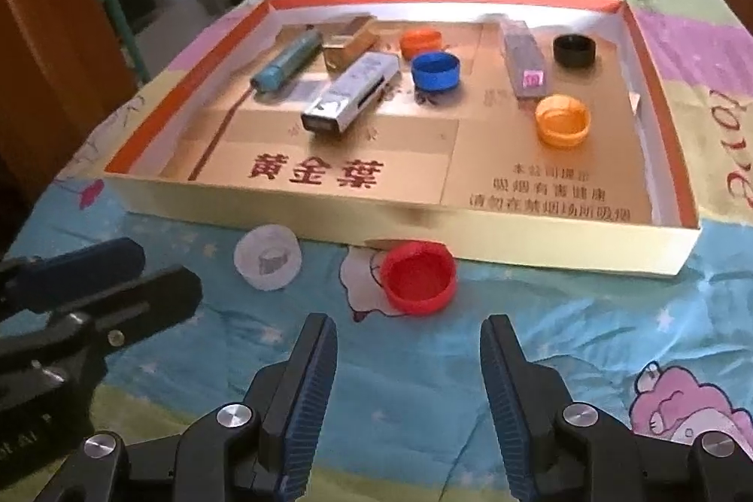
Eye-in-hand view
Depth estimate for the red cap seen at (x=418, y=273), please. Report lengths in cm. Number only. 19
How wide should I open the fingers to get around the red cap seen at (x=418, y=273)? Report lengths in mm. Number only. 30
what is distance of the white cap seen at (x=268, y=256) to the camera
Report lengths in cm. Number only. 20
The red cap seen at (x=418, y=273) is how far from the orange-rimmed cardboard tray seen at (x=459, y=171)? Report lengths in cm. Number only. 7
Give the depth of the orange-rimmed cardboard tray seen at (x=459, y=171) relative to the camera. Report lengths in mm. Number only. 232
